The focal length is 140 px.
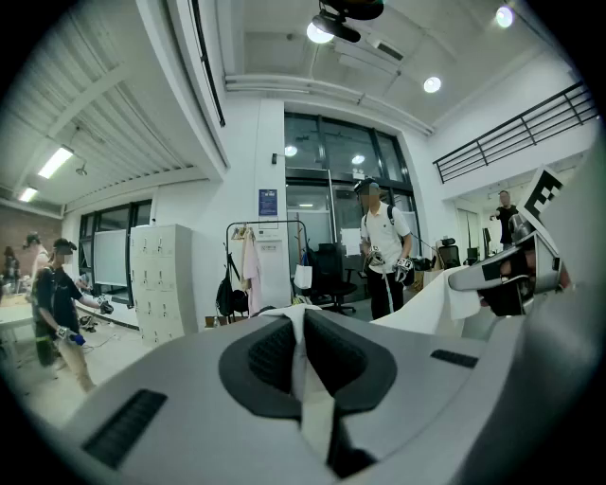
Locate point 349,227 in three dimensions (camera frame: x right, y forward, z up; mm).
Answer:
(1013, 2916, 263)

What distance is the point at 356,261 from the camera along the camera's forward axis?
2880 mm

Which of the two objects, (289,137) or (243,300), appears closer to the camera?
(243,300)

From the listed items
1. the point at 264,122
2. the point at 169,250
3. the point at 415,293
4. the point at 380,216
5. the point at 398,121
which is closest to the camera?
the point at 380,216

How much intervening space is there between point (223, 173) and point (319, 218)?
75.91 inches

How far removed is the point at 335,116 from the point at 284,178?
2.576 m

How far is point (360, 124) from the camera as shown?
3259 millimetres

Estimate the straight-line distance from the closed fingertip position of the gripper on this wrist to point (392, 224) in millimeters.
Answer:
1431

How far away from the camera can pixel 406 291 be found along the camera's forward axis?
2.953 meters

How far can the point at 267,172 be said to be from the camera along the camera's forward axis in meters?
2.298

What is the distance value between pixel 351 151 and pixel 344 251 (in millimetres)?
2629

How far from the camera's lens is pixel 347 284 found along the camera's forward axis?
2264 millimetres

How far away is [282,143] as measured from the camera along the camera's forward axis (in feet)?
7.885

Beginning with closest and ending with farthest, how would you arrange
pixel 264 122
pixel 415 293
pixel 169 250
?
pixel 169 250, pixel 264 122, pixel 415 293

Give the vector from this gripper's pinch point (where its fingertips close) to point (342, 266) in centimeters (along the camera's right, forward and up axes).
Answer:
(80.9, 268.4, -47.7)

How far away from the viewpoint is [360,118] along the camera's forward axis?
304.9cm

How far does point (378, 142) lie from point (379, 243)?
3647 millimetres

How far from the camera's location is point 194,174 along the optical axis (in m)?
1.975

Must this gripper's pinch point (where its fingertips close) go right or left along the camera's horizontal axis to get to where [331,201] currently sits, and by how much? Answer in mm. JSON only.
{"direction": "right", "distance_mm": 597}

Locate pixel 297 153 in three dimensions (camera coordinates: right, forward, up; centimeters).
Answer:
(-8.5, 294.9, 195.0)

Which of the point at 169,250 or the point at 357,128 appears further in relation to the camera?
the point at 357,128

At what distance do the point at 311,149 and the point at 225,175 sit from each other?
2.053 metres

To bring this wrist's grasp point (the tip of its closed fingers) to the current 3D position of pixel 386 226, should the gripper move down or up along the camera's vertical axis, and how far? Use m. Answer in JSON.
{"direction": "up", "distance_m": 0.183}

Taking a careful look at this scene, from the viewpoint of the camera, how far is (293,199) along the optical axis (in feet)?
9.113

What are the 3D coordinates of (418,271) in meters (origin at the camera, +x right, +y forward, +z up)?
(2.696, 2.755, -0.722)

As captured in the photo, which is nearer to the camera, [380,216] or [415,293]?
[380,216]

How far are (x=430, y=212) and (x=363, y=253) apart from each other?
245.0cm
